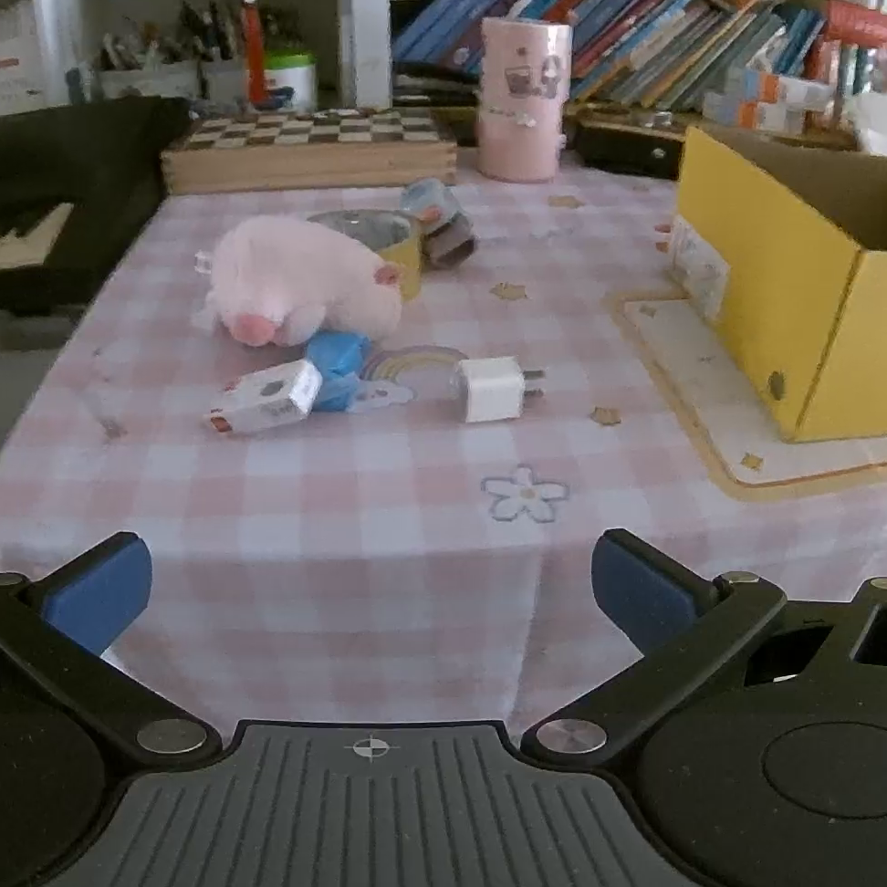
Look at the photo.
Does a 20 centimetres opening suffice to grasp the pink plush pig across its width? Reply YES or NO.
Answer: YES
Estimate the distance that separates the pink cylinder at (526, 57) and the pink plush pig at (287, 280). Measure in centimetres.
Answer: 39.7
How long is the pink plush pig, as best you can tell? Measure in centimetres.
Answer: 10.6
